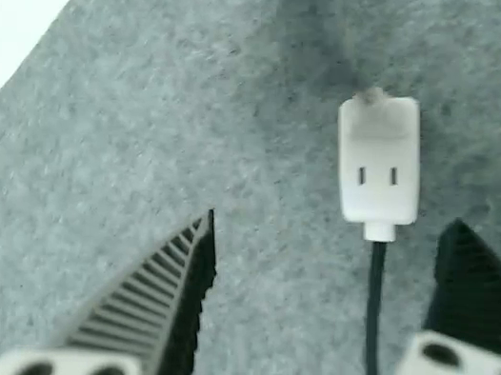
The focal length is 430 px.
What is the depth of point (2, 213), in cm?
26.3
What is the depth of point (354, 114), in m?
0.170
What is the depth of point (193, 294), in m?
0.098
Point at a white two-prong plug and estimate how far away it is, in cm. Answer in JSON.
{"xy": [378, 122], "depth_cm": 16.6}
